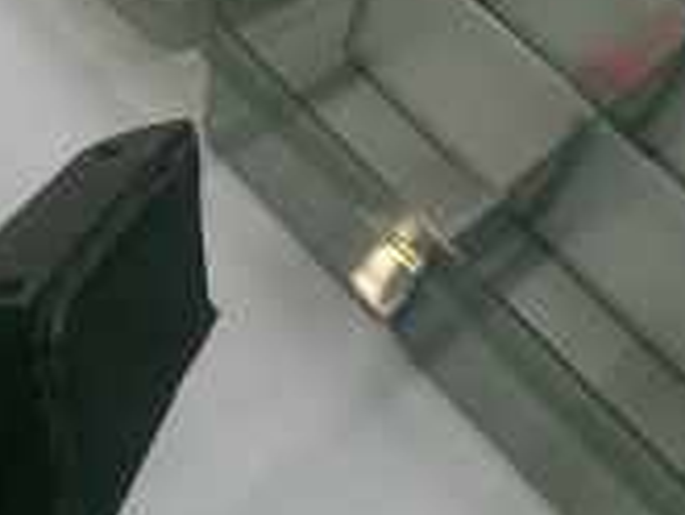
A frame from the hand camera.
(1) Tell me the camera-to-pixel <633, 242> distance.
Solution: 18.9 cm
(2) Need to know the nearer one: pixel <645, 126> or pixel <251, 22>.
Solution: Pixel <251, 22>
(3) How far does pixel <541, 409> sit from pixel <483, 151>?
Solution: 7.0 cm
